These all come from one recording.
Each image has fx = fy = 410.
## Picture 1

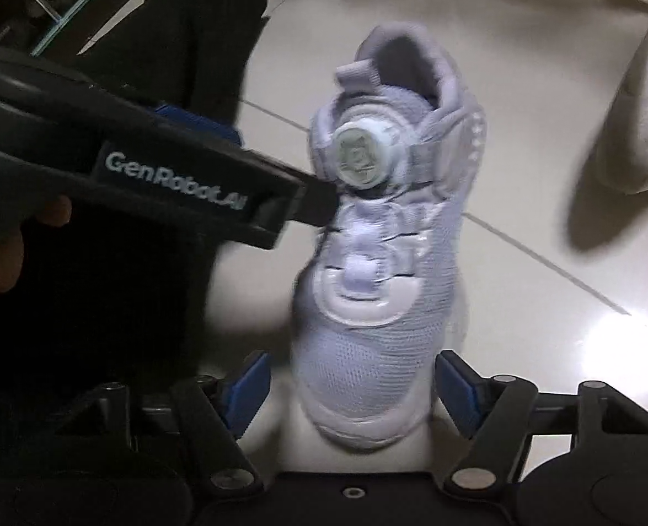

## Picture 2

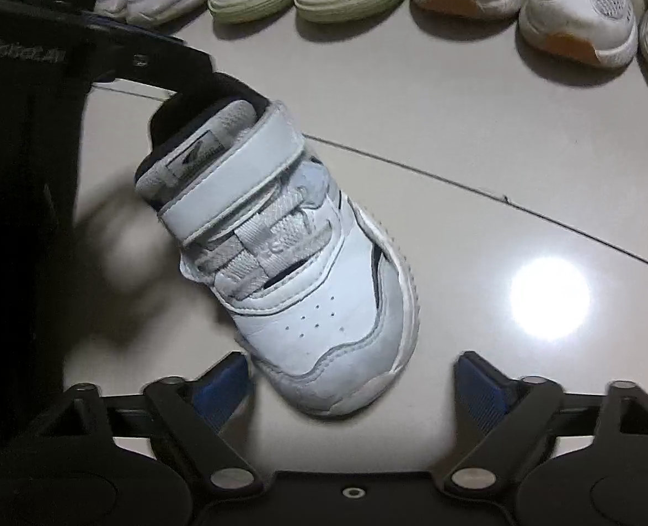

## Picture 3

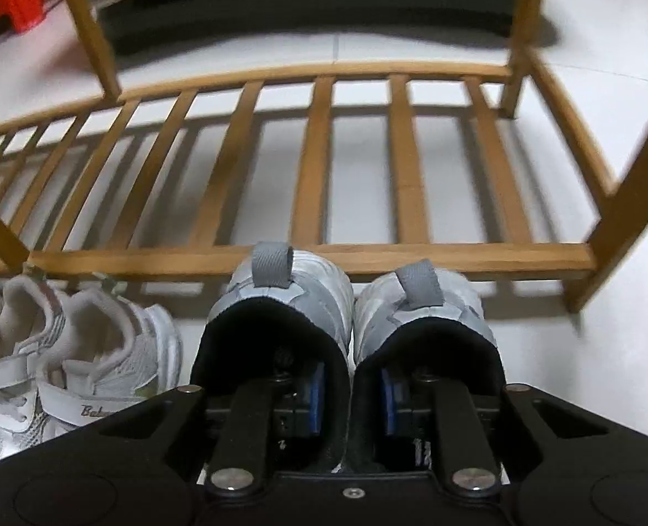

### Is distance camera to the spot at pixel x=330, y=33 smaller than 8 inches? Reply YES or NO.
NO

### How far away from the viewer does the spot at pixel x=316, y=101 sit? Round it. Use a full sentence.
The distance from the camera to the spot at pixel x=316, y=101 is 13 inches.

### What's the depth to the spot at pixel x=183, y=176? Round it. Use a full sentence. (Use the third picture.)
The spot at pixel x=183, y=176 appears at a camera distance of 14 inches.

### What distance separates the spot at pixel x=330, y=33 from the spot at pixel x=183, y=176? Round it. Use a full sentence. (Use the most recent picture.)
The distance of the spot at pixel x=330, y=33 from the spot at pixel x=183, y=176 is about 12 inches.

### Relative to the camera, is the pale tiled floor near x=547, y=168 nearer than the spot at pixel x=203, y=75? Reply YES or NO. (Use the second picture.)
NO

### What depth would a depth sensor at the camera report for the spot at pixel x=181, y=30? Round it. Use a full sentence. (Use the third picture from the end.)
The photo places the spot at pixel x=181, y=30 at a depth of 11 inches.

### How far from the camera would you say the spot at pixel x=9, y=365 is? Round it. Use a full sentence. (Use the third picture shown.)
Looking through the camera, the spot at pixel x=9, y=365 is about 7 inches away.

